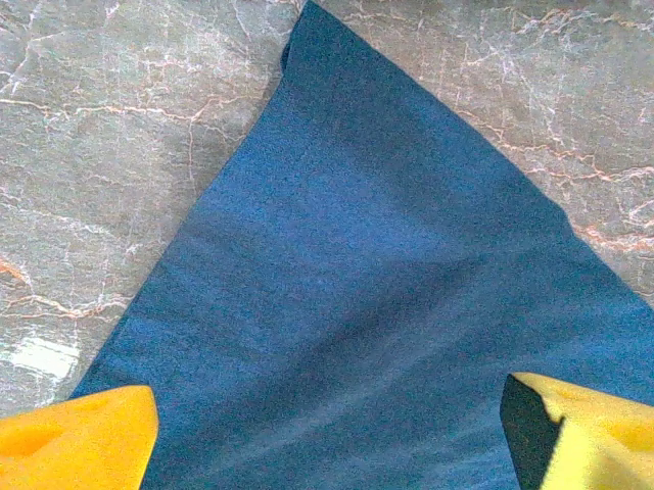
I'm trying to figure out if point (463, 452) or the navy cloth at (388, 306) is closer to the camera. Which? navy cloth at (388, 306)
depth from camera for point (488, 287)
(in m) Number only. 0.191
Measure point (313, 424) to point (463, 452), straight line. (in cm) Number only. 8.7
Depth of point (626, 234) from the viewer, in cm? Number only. 21.0
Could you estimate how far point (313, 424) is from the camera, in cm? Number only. 18.2
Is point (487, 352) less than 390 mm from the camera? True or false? True.
